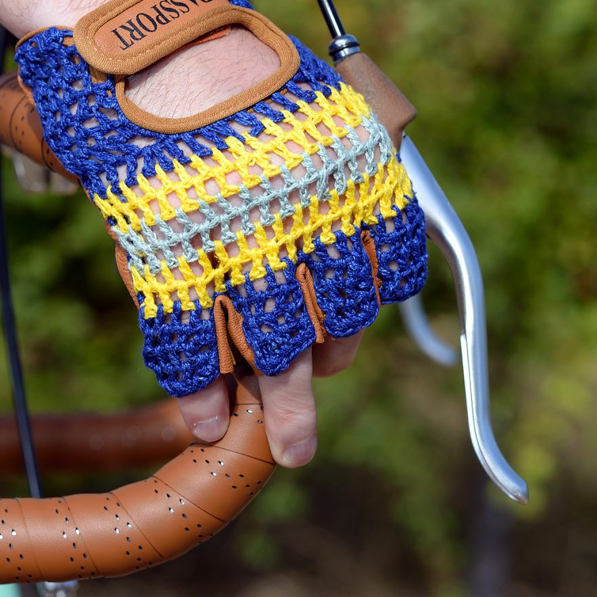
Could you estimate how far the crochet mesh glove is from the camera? around 15.1 in
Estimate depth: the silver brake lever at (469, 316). around 16.5 in
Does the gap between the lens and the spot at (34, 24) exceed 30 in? no
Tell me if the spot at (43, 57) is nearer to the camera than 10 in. no
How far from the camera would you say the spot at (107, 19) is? around 15.6 in
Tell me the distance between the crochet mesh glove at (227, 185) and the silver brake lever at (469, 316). around 4.1 in
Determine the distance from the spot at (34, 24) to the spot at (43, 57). around 0.5 in
